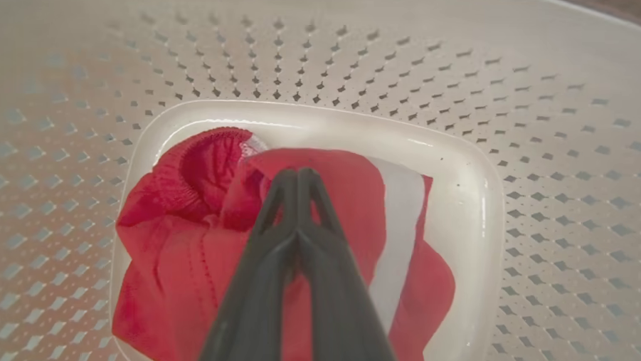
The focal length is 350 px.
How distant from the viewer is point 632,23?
10.1cm

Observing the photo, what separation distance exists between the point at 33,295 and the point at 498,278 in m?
0.267

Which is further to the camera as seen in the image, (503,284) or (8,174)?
(503,284)

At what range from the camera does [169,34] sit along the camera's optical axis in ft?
0.463

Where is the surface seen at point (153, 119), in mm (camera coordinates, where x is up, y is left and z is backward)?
(38, 104, -209)

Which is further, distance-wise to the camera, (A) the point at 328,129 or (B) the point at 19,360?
(A) the point at 328,129

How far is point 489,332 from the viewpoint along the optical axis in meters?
0.240

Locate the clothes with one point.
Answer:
[173, 253]

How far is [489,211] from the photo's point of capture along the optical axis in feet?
0.802

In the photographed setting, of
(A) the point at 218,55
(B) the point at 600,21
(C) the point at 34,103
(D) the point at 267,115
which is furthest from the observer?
(D) the point at 267,115

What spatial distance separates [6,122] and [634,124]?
24.9 cm

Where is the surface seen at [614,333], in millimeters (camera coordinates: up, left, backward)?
(-73, -140, -169)

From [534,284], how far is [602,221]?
0.198ft

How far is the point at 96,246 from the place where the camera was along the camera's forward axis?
19.7 cm

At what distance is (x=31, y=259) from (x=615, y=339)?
27.7cm

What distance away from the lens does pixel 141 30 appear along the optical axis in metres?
0.135

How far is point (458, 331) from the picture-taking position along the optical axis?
249 mm

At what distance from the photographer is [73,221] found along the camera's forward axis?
0.178 m
